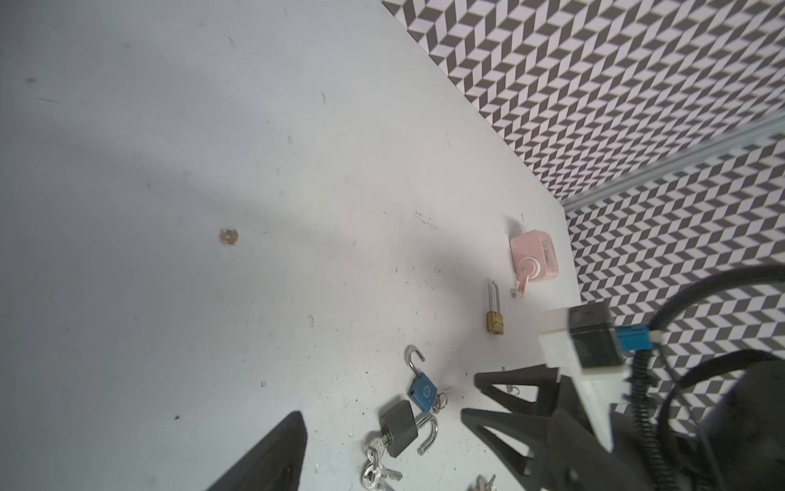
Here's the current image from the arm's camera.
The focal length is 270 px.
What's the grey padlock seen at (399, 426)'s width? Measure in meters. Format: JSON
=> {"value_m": 0.030}
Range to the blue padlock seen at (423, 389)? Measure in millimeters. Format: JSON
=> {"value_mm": 264}
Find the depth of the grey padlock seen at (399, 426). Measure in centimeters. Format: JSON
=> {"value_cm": 23.2}
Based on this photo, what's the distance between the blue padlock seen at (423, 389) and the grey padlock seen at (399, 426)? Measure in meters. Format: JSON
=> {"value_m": 0.041}
